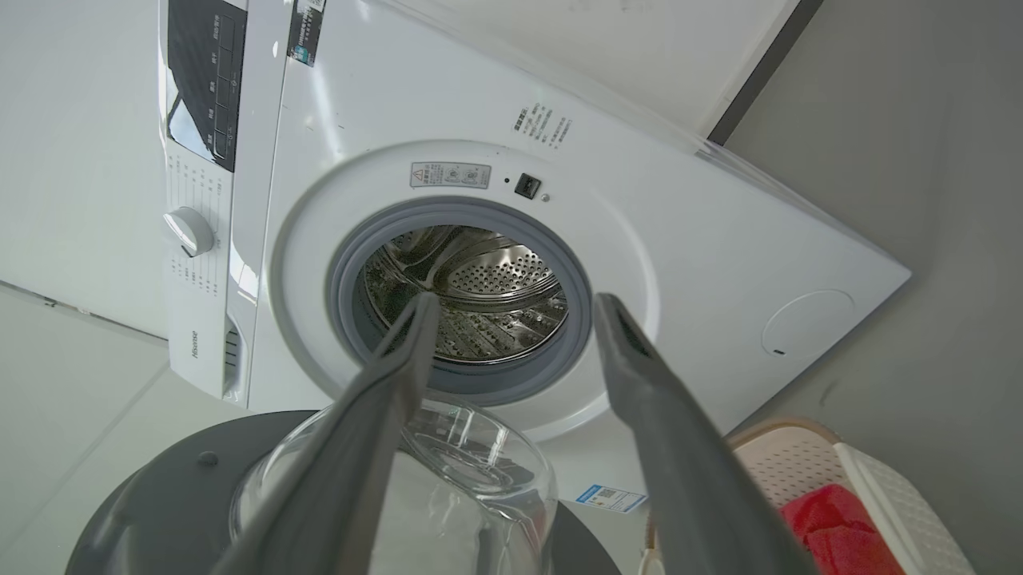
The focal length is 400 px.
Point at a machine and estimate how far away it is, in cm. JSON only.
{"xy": [392, 170], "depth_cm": 41.0}
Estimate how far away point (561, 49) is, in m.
0.84
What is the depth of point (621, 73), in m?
0.86
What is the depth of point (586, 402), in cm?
59.9
